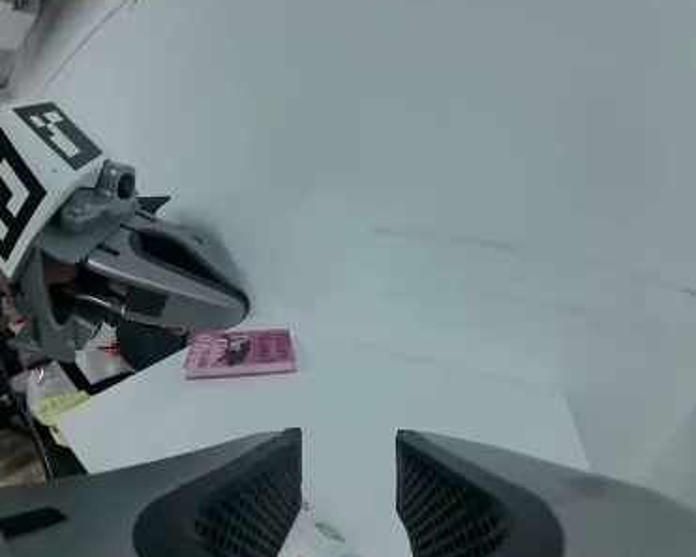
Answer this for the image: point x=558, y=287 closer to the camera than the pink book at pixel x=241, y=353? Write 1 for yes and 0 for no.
1
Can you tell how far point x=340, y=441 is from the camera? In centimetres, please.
Approx. 44.8 cm.
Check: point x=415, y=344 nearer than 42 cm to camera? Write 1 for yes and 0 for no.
0
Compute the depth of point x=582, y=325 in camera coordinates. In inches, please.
Approx. 21.0 in.
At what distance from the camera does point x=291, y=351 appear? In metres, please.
Approx. 0.672 m.
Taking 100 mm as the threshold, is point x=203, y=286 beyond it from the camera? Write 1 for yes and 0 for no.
1
